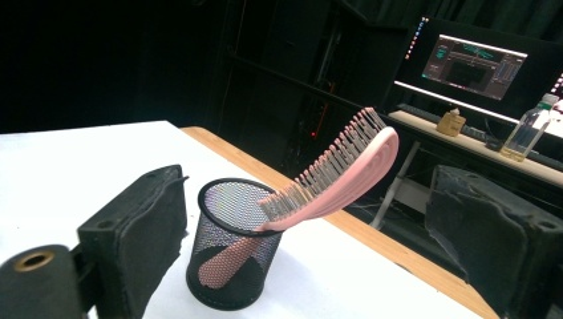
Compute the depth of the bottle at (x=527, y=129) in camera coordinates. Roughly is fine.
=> 104 cm
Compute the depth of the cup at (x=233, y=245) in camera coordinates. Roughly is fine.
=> 25 cm
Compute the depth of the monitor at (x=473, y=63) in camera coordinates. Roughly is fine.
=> 134 cm
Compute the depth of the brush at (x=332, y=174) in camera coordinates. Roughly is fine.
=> 22 cm
